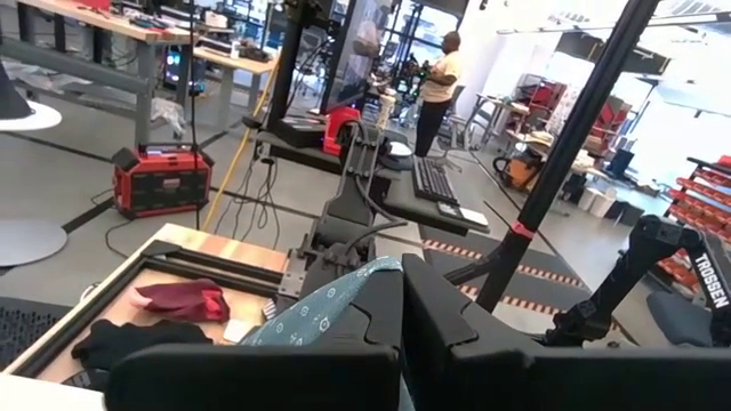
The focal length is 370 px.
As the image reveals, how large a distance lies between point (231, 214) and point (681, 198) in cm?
397.6

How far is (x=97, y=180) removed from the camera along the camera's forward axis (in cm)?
232.8

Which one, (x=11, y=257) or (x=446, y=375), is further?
(x=11, y=257)

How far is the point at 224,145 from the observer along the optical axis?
342.3 cm

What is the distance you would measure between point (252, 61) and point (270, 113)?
108.19 inches

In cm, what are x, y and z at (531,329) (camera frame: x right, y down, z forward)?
(102.9, 75.8, 232.0)

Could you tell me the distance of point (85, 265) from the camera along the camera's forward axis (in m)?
1.702

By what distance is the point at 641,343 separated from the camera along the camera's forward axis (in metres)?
2.401

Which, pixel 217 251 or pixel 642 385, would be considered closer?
pixel 642 385

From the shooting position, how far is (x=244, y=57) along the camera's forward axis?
349.8 centimetres

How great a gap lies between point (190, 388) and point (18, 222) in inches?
96.76

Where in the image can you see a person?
(436,80)

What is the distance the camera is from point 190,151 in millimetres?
2242

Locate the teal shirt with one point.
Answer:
(337, 299)

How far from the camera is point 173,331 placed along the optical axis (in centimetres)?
60.8

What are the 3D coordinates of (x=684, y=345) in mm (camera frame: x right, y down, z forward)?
(1465, 631, 1695)

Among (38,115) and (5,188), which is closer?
(38,115)

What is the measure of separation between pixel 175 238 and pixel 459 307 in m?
0.934

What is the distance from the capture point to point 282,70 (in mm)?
1080
